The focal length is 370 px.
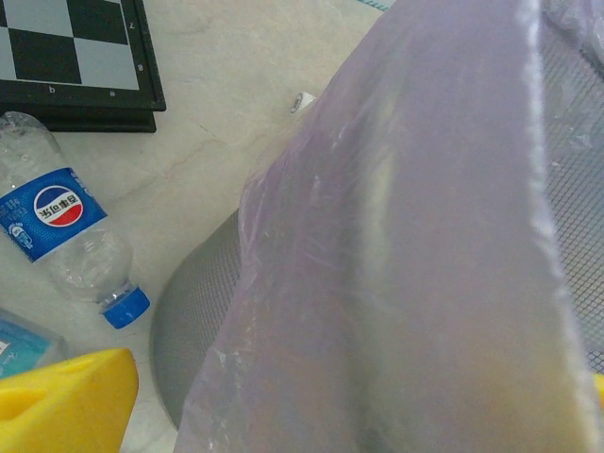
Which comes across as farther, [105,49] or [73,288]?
[105,49]

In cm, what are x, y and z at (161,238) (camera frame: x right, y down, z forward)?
(-11.6, 0.9, 31.8)

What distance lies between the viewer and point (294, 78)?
0.453m

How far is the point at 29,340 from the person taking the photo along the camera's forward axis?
23.0 centimetres

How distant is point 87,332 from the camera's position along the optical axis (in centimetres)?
27.0

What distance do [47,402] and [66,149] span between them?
28.7 centimetres

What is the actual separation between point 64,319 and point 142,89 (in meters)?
0.187

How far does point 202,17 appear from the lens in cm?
40.2

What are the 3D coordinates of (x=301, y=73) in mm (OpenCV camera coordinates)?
(6, -193, 462)

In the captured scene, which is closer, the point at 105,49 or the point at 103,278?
the point at 103,278

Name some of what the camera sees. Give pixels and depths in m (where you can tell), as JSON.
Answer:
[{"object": "bag", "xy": [397, 246]}, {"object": "Pepsi bottle", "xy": [67, 236], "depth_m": 0.235}]

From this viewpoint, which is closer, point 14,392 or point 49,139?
point 14,392

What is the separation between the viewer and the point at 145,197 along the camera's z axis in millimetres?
319

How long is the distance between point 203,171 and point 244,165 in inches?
1.82

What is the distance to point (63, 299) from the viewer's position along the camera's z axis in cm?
26.7

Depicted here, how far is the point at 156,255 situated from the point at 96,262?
0.066 m

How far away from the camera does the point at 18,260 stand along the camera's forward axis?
0.260 metres

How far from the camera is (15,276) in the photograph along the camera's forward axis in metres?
0.256
